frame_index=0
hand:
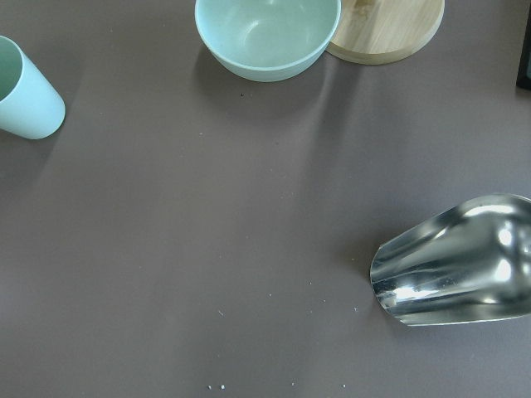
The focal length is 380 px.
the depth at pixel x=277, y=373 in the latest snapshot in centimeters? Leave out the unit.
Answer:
32.8
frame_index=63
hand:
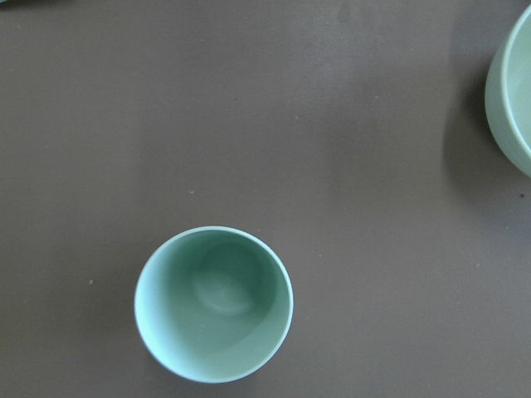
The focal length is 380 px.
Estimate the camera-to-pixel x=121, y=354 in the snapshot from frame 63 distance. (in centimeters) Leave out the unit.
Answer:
26.9
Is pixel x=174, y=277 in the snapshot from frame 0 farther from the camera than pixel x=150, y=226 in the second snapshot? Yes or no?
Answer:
Yes
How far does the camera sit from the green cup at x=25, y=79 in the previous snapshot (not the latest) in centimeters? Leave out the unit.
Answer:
32.9
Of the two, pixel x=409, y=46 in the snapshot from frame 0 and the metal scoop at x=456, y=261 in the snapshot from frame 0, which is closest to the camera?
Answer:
metal scoop at x=456, y=261 in the snapshot from frame 0
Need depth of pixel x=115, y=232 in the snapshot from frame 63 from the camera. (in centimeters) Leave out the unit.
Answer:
27.2
